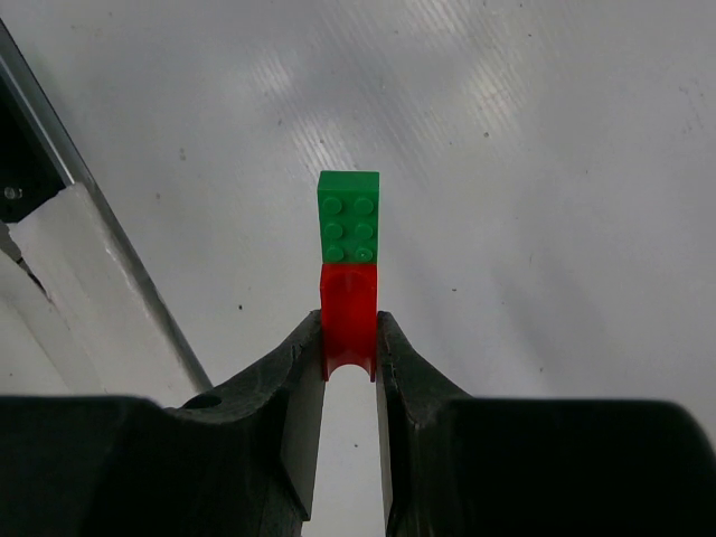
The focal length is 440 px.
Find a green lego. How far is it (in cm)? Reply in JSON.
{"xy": [347, 192], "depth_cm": 11.1}
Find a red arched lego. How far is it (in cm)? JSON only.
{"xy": [349, 285], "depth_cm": 12.1}
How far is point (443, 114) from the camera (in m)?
0.28
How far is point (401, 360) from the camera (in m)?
0.10
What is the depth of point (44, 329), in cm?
40.5
